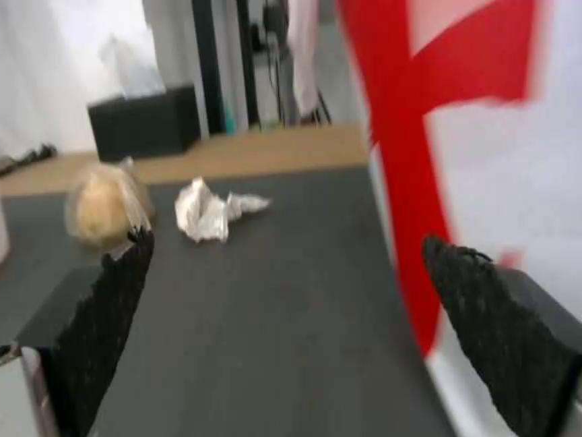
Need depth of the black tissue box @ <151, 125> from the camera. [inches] Depth: 27.1 in.
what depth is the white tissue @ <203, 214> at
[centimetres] Depth: 39.5 cm.
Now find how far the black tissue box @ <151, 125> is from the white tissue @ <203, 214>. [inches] I get 14.5 in.
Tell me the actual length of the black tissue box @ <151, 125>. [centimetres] Around 22.8 cm long.
